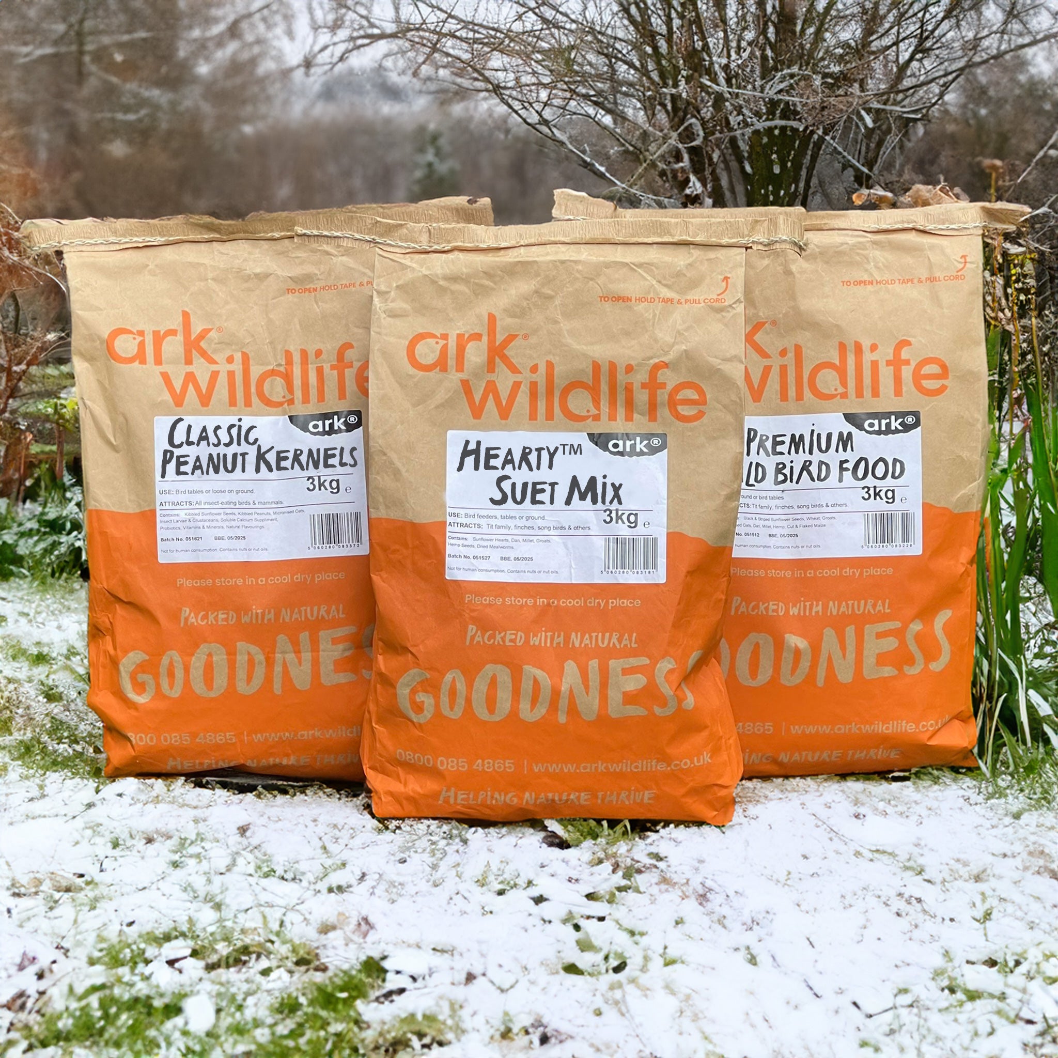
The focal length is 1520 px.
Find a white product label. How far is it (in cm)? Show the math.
Pixel: (556, 508)
Edge pixels: (448, 506), (666, 508)
Apparent size = √((666 - 448)² + (508 - 506)²) = 218 px
Real size ≈ 12.9 cm
Depth = focal length × real size / apparent size = 1520 × 12.9 / 218 = 89.9 cm
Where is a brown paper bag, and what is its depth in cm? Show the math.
Pixel: (556, 514)
Edge pixels: (539, 814), (568, 227)
Apparent size = √((568 - 539)² + (814 - 227)²) = 588 px
Real size ≈ 34.8 cm
Depth = focal length × real size / apparent size = 1520 × 34.8 / 588 = 90.0 cm
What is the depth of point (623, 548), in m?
0.90
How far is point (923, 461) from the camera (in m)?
0.96
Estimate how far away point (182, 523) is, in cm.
95.0
